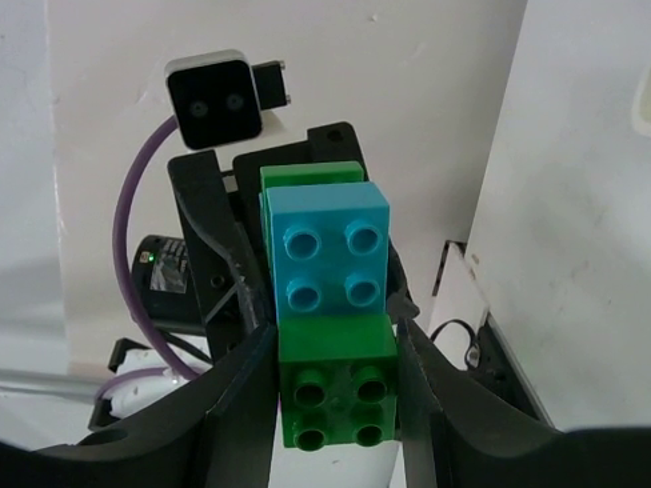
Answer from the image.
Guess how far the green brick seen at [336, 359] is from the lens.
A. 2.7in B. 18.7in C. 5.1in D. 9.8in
C

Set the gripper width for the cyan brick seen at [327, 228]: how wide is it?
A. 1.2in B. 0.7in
A

